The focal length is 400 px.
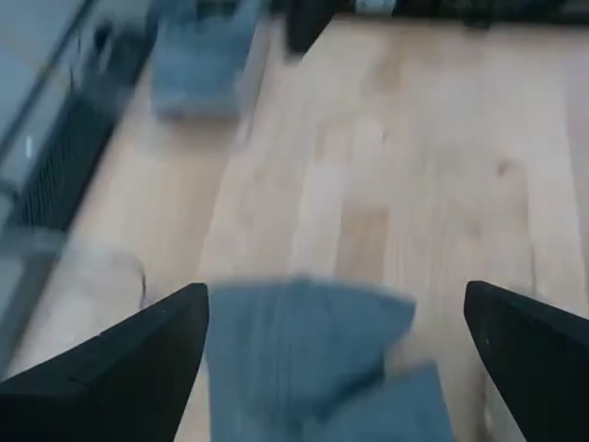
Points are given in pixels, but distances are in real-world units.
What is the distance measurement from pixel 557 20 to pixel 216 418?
609 mm

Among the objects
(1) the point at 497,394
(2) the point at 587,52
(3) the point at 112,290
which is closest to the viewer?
(1) the point at 497,394

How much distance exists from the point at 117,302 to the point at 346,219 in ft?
0.82

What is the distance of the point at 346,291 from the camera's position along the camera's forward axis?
0.30 m

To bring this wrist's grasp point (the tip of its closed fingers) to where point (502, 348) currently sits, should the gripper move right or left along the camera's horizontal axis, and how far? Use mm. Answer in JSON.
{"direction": "right", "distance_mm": 37}

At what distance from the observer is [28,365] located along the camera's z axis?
0.38 metres

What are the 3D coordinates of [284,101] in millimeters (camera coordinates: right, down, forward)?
(-13, -150, 500)

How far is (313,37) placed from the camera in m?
0.24

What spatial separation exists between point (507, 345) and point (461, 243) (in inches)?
13.09

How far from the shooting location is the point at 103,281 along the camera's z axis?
1.359 ft

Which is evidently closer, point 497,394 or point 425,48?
point 497,394

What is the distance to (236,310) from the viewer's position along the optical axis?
0.31m

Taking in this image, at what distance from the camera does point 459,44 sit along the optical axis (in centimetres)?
51.7

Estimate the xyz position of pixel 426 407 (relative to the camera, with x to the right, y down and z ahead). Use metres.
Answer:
(0.090, 0.127, 0.268)

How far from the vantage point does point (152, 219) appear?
44.2cm

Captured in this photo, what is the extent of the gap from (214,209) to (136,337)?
1.225 ft

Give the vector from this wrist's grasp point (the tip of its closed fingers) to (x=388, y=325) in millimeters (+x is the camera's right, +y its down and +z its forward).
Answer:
(59, 57, 182)

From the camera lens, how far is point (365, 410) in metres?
0.27

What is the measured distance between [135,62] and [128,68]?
0.52 inches

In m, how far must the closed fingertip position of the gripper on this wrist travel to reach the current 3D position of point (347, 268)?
0.29

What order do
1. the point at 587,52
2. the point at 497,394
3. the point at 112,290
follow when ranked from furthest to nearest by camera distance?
the point at 587,52 > the point at 112,290 > the point at 497,394

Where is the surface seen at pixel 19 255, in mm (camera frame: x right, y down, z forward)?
(-295, 38, 422)

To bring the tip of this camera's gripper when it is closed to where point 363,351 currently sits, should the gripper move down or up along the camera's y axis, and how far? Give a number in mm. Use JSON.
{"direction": "down", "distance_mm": 74}

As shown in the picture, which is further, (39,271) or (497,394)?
(39,271)

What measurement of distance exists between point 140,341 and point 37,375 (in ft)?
0.05

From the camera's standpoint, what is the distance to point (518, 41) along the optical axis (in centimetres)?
51.0
